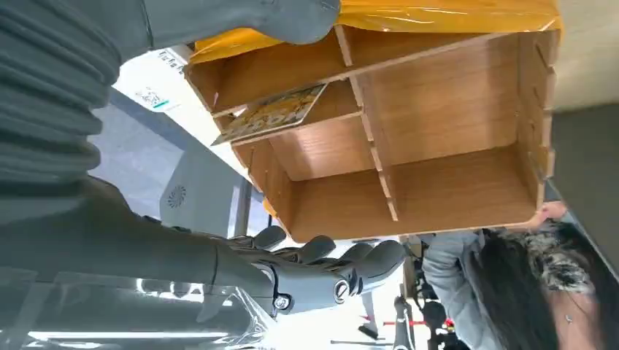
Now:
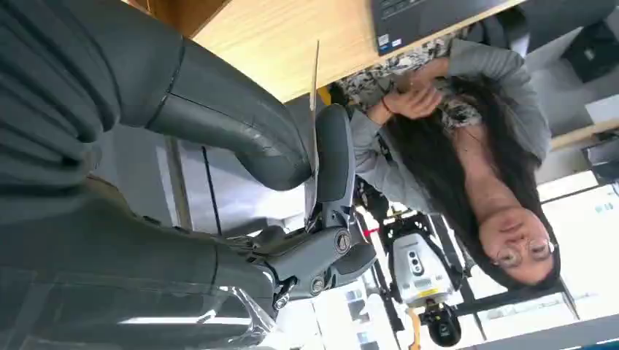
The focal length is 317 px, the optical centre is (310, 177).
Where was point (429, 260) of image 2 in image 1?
out of view
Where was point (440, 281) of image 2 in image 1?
out of view
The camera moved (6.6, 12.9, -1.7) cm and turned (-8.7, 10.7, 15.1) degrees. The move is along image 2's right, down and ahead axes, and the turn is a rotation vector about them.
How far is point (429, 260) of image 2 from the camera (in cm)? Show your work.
In image 1: out of view, so can't triangulate
Estimated depth: about 174.4 cm
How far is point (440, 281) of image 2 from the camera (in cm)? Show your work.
In image 1: out of view, so can't triangulate
Estimated depth: about 171.5 cm
